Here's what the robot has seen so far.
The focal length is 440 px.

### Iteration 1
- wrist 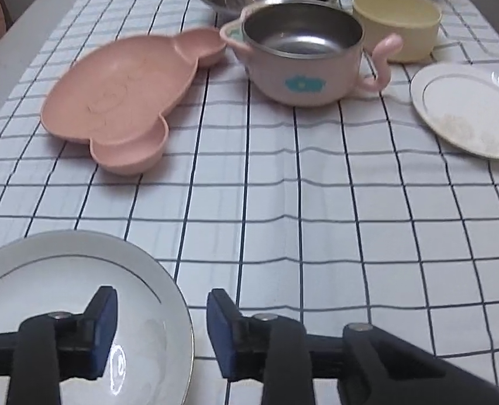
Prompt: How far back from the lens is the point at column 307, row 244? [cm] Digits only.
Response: 33.2

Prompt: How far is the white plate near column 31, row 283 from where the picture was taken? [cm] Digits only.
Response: 29.6

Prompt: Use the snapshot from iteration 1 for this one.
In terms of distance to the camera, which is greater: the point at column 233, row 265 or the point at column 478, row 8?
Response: point at column 478, row 8


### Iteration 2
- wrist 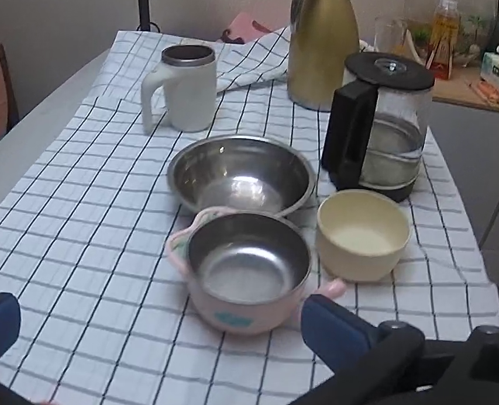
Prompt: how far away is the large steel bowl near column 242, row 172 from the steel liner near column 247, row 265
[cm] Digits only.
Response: 18.2


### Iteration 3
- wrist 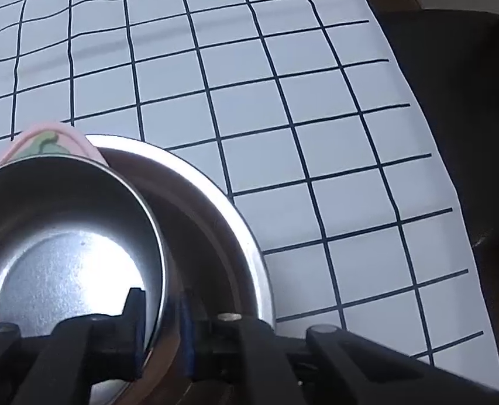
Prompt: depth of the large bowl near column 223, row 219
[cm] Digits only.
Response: 18.8

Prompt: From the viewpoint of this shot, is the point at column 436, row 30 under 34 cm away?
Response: No

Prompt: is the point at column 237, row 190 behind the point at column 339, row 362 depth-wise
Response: Yes

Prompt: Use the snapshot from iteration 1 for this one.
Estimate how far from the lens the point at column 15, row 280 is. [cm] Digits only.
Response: 29.5


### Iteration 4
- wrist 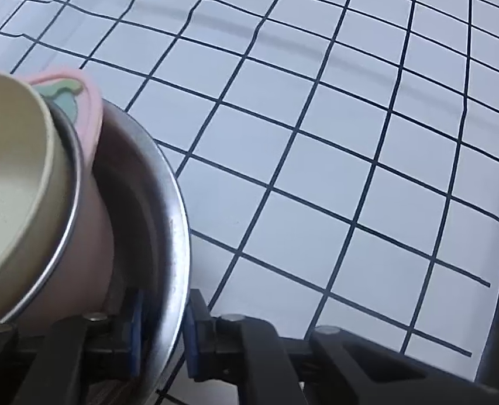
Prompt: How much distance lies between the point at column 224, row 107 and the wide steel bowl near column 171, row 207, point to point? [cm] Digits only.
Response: 11.5

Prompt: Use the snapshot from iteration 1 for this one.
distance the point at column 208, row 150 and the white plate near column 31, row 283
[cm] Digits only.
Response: 20.0

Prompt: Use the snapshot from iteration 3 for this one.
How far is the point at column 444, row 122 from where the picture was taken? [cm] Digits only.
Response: 62.2

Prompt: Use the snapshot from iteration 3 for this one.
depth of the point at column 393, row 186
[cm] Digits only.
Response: 25.7

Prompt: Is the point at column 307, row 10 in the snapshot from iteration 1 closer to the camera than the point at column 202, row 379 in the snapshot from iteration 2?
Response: No

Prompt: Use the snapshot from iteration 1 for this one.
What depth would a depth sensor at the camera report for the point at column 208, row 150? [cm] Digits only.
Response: 40.4

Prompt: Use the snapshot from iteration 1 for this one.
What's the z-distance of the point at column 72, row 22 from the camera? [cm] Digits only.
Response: 62.1

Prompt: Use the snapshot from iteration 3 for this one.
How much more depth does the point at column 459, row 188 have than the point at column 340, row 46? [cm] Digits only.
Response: 28.9

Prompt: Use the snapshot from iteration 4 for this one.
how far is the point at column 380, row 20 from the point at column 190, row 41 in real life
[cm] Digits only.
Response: 13.4

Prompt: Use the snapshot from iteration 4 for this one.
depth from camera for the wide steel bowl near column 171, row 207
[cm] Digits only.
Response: 14.5

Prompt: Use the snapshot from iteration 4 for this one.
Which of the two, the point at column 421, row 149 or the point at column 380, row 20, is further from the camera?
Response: point at column 380, row 20

